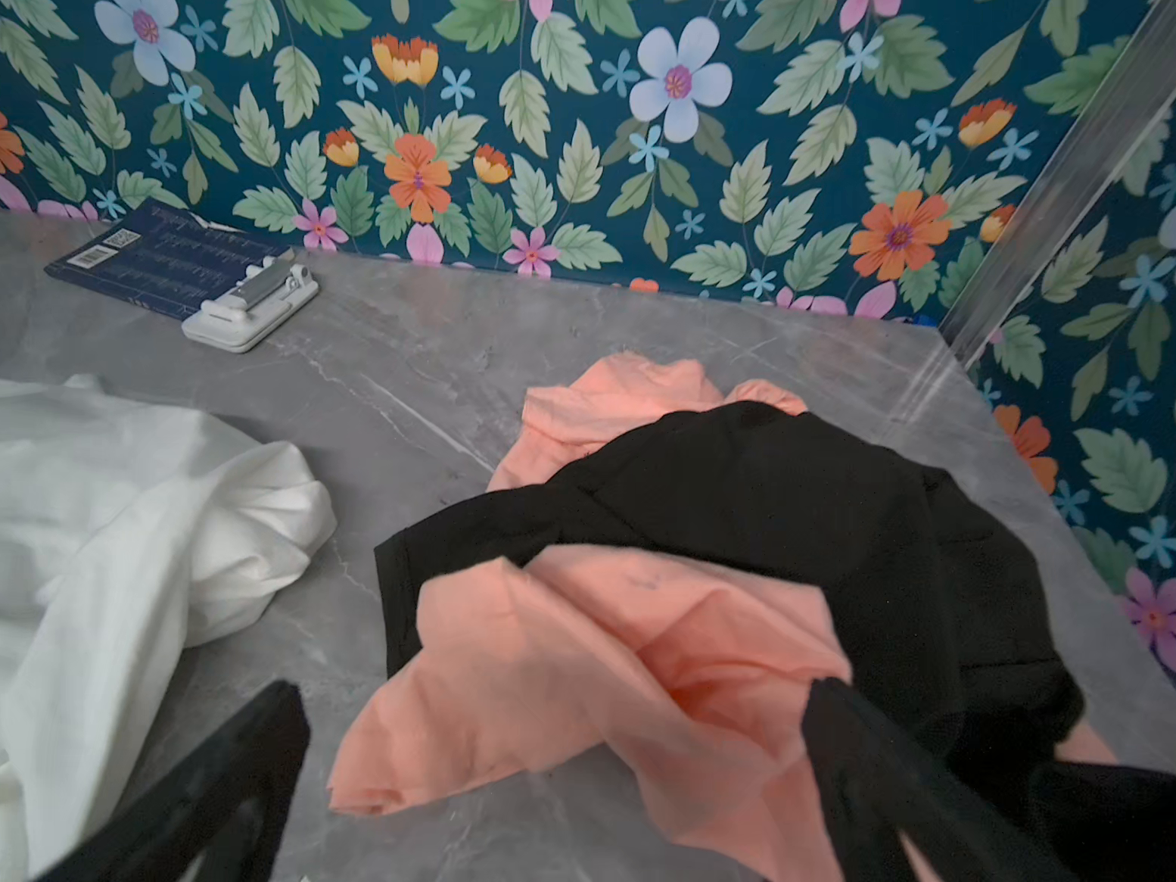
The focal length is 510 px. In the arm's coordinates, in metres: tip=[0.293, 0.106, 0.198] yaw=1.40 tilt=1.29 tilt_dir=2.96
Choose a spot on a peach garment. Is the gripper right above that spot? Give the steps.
Peach garment: at (679, 665)
Going straight down, the gripper lands at: (537, 874)
Gap right in the picture ≈ 0.057 m
Gap up in the picture ≈ 0.052 m
Picture right, in the arm's axes = (cos(yaw), sin(yaw)) = (cos(1.40), sin(1.40)) = (0.170, 0.985)
Picture up, in the arm's axes = (-sin(yaw), cos(yaw)) = (-0.985, 0.170)
Move = gap right × picture right + gap up × picture up = 0.057 × (0.170, 0.985) + 0.052 × (-0.985, 0.170) = (-0.042, 0.065) m
Target = tip + move = (0.293, 0.106) + (-0.042, 0.065) = (0.251, 0.171) m
Distance to move = √((-0.042)² + 0.065²) = 0.077 m
Lined up (within 0.02 m)? 0.077 ≥ 0.02, so no
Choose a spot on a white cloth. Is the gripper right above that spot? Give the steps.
White cloth: at (32, 536)
Going straight down, the gripper lands at: (537, 874)
Gap right in the picture ≈ -0.258 m
Gap up in the picture ≈ 0.117 m
Picture right, in the arm's axes = (cos(yaw), sin(yaw)) = (cos(1.40), sin(1.40)) = (0.170, 0.985)
Picture up, in the arm's axes = (-sin(yaw), cos(yaw)) = (-0.985, 0.170)
Move = gap right × picture right + gap up × picture up = -0.258 × (0.170, 0.985) + 0.117 × (-0.985, 0.170) = (-0.159, -0.234) m
Target = tip + move = (0.293, 0.106) + (-0.159, -0.234) = (0.134, -0.128) m
Distance to move = √((-0.159)² + (-0.234)²) = 0.283 m
Lined up (within 0.02 m)? 0.283 ≥ 0.02, so no
